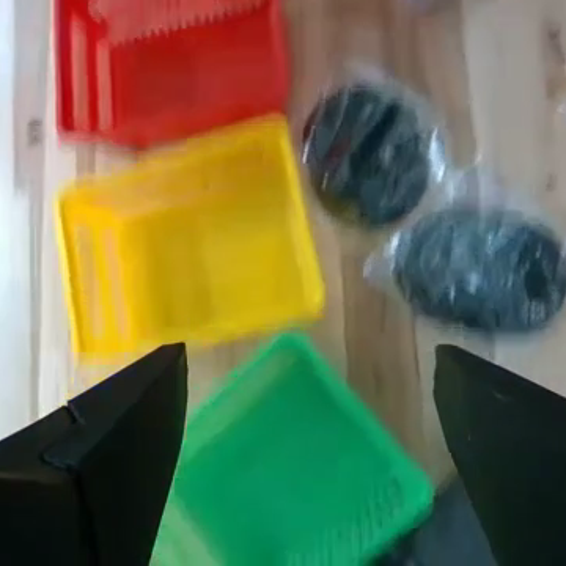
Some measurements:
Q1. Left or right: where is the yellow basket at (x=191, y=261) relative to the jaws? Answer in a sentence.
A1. I'd say left.

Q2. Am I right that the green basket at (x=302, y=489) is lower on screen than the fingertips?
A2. Yes.

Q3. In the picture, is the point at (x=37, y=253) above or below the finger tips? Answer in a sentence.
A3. In the picture, the point at (x=37, y=253) is above the finger tips.

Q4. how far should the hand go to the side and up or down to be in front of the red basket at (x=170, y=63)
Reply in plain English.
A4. 8.2 centimetres to the left and 8.4 centimetres up in the gripper's own frame.

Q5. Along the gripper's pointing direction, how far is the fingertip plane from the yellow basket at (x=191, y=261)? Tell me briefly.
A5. Roughly 23.8 centimetres ahead of the tips.

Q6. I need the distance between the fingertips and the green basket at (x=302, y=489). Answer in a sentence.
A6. I'd put it at 23.0 centimetres.

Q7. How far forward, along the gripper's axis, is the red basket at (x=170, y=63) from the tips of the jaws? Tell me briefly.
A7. The red basket at (x=170, y=63): 31.3 centimetres.

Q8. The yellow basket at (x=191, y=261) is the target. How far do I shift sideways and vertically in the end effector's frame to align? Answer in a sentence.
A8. The in-plane displacement from the gripper axis to the yellow basket at (x=191, y=261) amounts to 6.2 centimetres to the left and 4.6 centimetres down.

